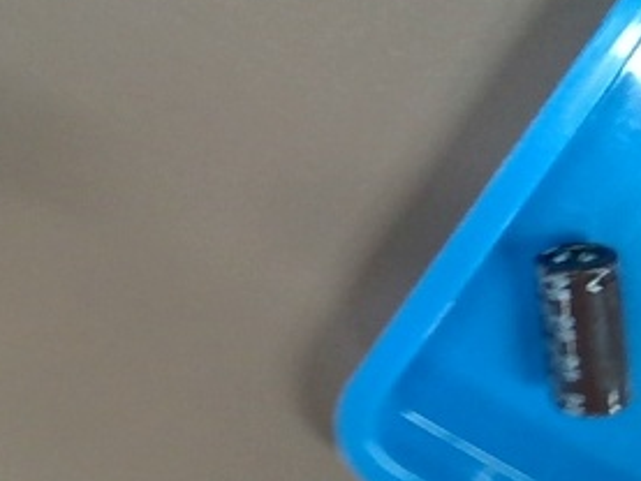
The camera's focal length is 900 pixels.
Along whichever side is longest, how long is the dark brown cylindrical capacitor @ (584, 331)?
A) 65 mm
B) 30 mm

A) 65 mm

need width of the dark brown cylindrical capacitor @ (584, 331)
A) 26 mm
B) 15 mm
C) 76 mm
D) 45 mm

A) 26 mm

